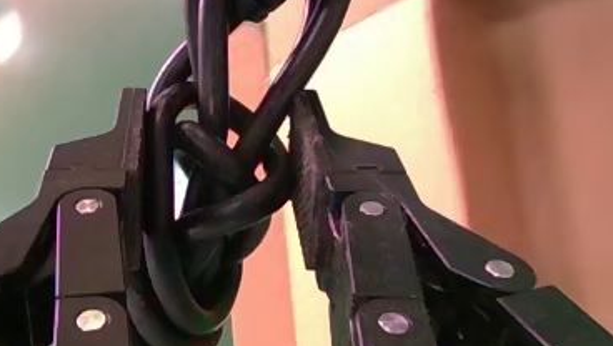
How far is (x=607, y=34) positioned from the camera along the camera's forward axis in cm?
38.9

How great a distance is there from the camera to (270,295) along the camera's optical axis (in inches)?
20.31

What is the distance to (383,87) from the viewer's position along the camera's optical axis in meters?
0.458

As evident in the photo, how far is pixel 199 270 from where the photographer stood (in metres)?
0.154

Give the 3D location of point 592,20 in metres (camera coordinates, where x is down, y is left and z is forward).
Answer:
(-0.079, -0.142, 0.393)

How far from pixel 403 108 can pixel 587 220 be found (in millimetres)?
115

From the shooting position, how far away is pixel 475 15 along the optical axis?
0.415 meters

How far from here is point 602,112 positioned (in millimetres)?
391

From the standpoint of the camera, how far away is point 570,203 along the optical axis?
399 mm

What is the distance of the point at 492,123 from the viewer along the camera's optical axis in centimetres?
40.8

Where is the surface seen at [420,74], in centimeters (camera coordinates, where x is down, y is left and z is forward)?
(-5.9, -6.5, 44.1)

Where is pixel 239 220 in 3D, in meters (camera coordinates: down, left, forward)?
(0.010, 0.014, 0.151)

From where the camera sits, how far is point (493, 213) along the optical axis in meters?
0.397
